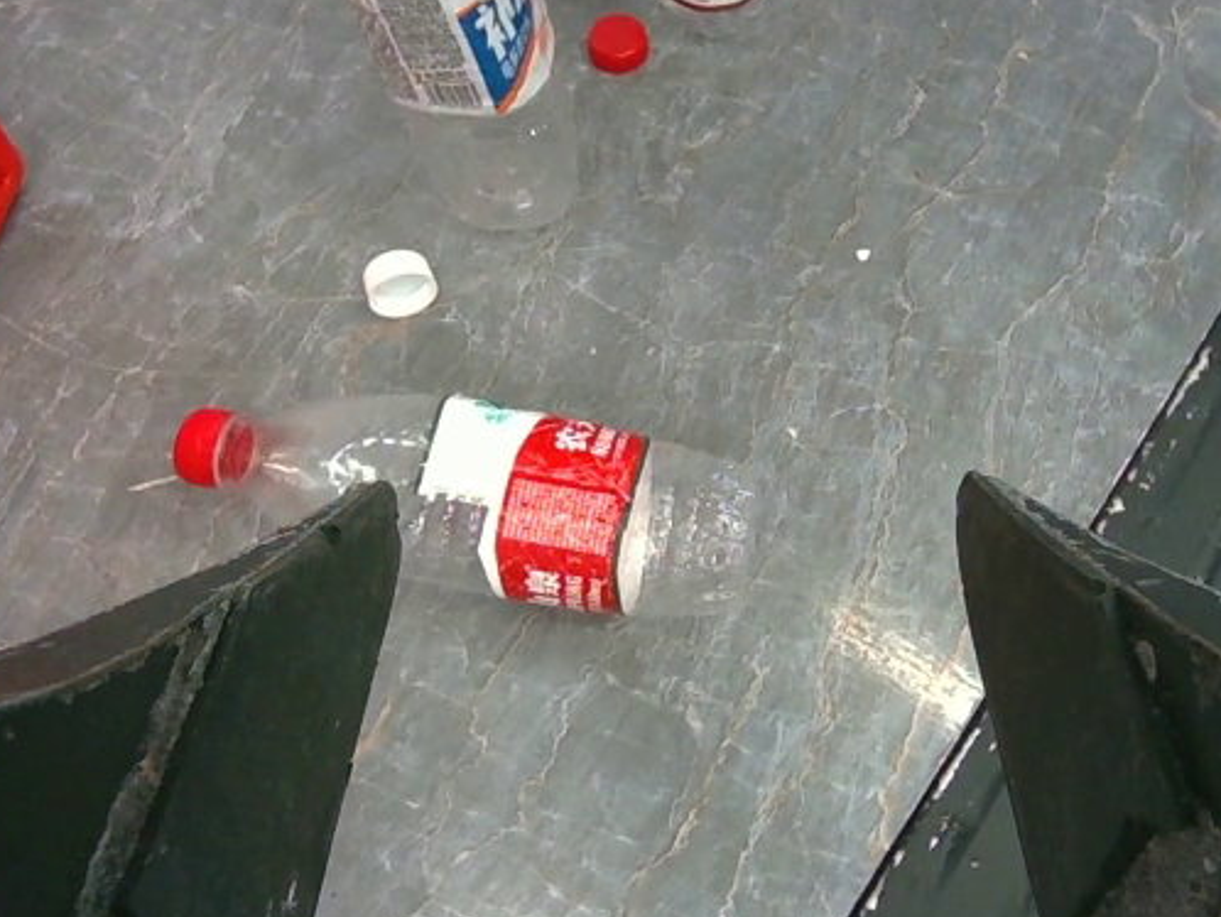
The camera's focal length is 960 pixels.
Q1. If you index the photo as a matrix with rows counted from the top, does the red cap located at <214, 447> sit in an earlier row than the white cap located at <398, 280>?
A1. no

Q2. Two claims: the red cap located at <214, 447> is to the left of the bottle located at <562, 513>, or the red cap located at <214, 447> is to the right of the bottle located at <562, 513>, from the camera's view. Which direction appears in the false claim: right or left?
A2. right

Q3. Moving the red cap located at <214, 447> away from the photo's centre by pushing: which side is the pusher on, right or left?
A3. right

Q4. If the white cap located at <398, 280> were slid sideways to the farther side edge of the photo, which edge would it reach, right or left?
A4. right

